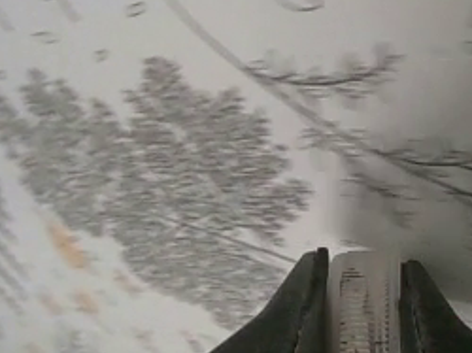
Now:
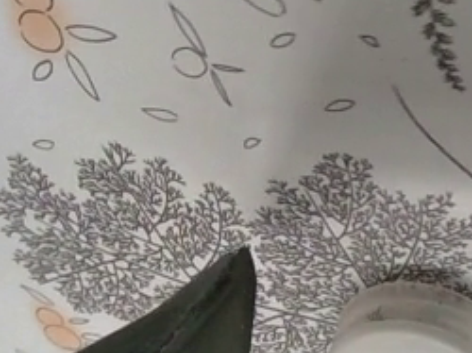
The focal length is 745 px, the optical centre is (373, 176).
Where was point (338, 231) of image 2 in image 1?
[183, 136]
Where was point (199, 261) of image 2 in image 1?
[114, 174]
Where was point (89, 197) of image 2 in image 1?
[37, 120]
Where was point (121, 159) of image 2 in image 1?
[41, 82]
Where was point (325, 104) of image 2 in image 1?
[128, 10]
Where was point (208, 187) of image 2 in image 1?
[94, 102]
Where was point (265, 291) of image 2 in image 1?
[162, 202]
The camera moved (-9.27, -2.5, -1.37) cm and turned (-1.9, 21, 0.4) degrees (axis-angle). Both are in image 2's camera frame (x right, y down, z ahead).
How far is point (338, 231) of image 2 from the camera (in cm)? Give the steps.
Same point in image 1: (183, 136)
Lens distortion: small
Corrected for the turn = (183, 136) rotated by (1.9, -21, -0.4) degrees = (-156, 104)
Shift in x = -156 - 338 = -494 px
Pixels from centre = -156 - 373 = -529 px
Depth = (focal length * move right - pixels from centre * move ahead) / shift = (745 * (-9.27) - (-529) * (-1.37)) / (-494) = (-6906.15 - 724.73) / (-494) = -7630.88 / (-494) = 15.4 cm
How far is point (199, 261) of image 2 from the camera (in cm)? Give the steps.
Same point in image 1: (114, 174)
Lens distortion: small
Corrected for the turn = (114, 174) rotated by (1.9, -21, -0.4) degrees = (-256, 149)
Shift in x = -256 - 199 = -455 px
Pixels from centre = -256 - 373 = -629 px
Depth = (focal length * move right - pixels from centre * move ahead) / shift = (745 * (-9.27) - (-629) * (-1.37)) / (-455) = (-6906.15 - 861.73) / (-455) = -7767.88 / (-455) = 17.1 cm
